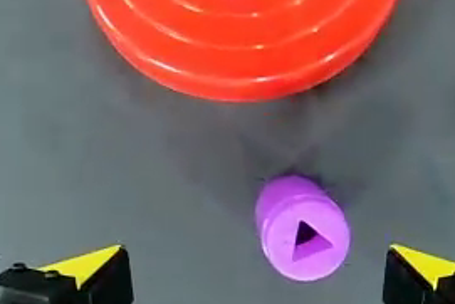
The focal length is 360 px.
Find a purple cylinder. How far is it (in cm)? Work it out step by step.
Pixel: (303, 227)
Edge pixels: (269, 258), (330, 197)
Apparent span = √((330 - 269)² + (258 - 197)²) = 86 px
Real span ≈ 2.9 cm
Depth = focal length × real span / apparent span = 360 × 2.9 / 86 = 12.1 cm
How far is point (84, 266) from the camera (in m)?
0.084
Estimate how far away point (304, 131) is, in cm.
16.6
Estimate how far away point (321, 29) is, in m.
0.147
